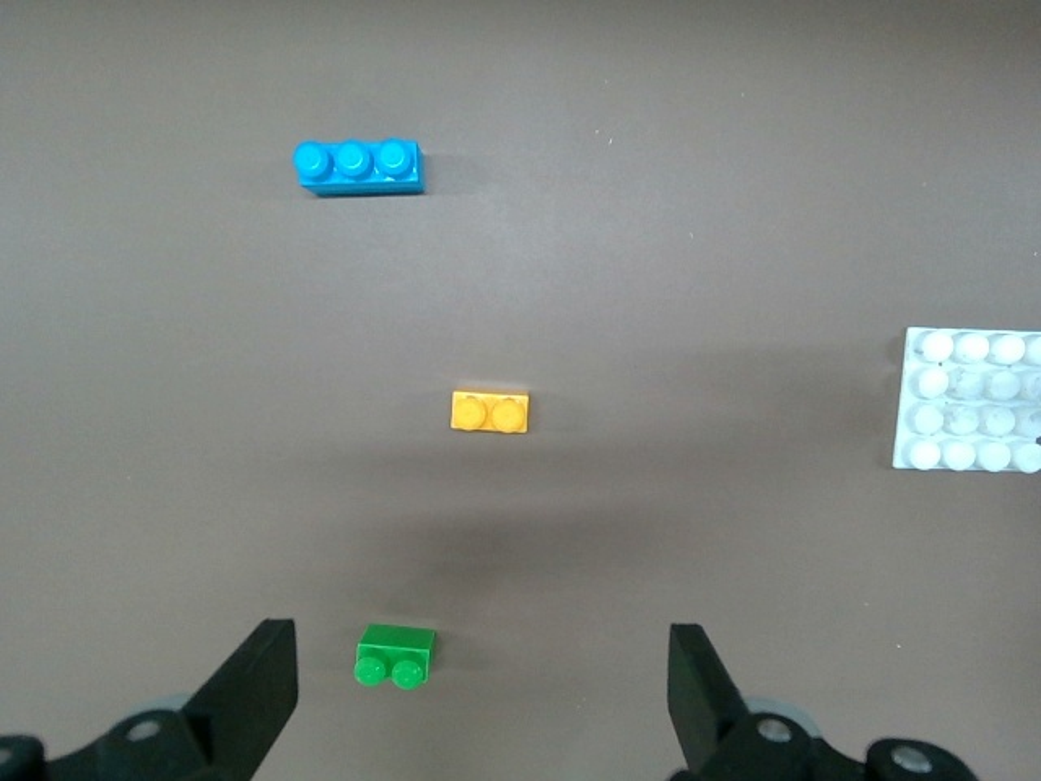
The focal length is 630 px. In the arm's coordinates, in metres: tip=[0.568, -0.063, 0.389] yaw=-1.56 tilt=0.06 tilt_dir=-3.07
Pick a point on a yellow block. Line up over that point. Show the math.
Yellow block: pixel (500, 414)
Going straight down, the gripper lands at: (511, 408)
Error right in the picture ≈ -0.009 m
Error up in the picture ≈ -0.005 m
Picture right, in the arm's axes = (cos(yaw), sin(yaw)) = (cos(-1.56), sin(-1.56)) = (0.011, -1.000)
Picture up, in the arm's axes = (-sin(yaw), cos(yaw)) = (1.000, 0.011)
Move = error right × picture right + error up × picture up = -0.009 × (0.011, -1.000) + (-0.005) × (1.000, 0.011) = (-0.005, 0.009) m
New position = tip + move = (0.568, -0.063) + (-0.005, 0.009) = (0.563, -0.054) m
Length of the move = √((-0.005)² + 0.009²) = 0.010 m
Lined up to begin with (within 0.02 m)? 0.010 < 0.02, so yes
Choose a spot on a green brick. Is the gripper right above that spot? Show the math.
Green brick: pixel (392, 651)
Going straight down, the gripper lands at: (511, 408)
Error right in the picture ≈ -0.107 m
Error up in the picture ≈ -0.214 m
Picture right, in the arm's axes = (cos(yaw), sin(yaw)) = (cos(-1.56), sin(-1.56)) = (0.011, -1.000)
Picture up, in the arm's axes = (-sin(yaw), cos(yaw)) = (1.000, 0.011)
Move = error right × picture right + error up × picture up = -0.107 × (0.011, -1.000) + (-0.214) × (1.000, 0.011) = (-0.215, 0.105) m
New position = tip + move = (0.568, -0.063) + (-0.215, 0.105) = (0.353, 0.042) m
Length of the move = √((-0.215)² + 0.105²) = 0.239 m
Lined up (within 0.02 m)? 0.239 ≥ 0.02, so no
